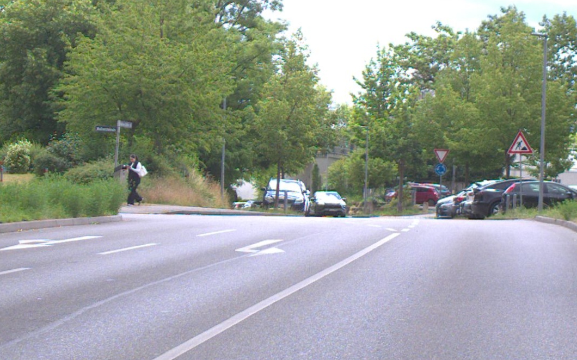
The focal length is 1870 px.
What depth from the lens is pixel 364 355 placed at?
12281 millimetres

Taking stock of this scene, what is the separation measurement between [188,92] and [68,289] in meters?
49.5

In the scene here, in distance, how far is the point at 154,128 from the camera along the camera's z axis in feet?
215

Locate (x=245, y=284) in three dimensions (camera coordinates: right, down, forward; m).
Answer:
(-0.41, 0.99, 17.76)

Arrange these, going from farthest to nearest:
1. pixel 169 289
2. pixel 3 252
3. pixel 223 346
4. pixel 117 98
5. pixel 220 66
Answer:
1. pixel 220 66
2. pixel 117 98
3. pixel 3 252
4. pixel 169 289
5. pixel 223 346

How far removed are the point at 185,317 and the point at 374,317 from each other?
1.49 metres

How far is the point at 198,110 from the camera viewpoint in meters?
66.8

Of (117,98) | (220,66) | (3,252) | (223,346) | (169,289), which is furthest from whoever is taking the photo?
(220,66)

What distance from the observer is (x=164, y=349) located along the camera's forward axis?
484 inches

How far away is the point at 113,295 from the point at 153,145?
5298 centimetres

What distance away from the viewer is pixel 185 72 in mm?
66664

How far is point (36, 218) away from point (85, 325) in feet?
51.7

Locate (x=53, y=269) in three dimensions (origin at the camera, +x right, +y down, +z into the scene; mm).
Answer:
(-2436, 925, 19298)

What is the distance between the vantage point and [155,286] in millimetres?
17104

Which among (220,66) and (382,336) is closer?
(382,336)

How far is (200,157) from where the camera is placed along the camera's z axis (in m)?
77.7

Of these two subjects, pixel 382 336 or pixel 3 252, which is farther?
pixel 3 252

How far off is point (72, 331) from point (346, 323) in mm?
2199

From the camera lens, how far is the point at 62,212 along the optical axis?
30983 mm

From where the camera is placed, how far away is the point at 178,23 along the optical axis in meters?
73.9

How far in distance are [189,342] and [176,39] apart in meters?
54.0

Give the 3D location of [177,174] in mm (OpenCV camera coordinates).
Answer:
(-4074, -181, 68511)

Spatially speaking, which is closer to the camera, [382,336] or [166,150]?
[382,336]
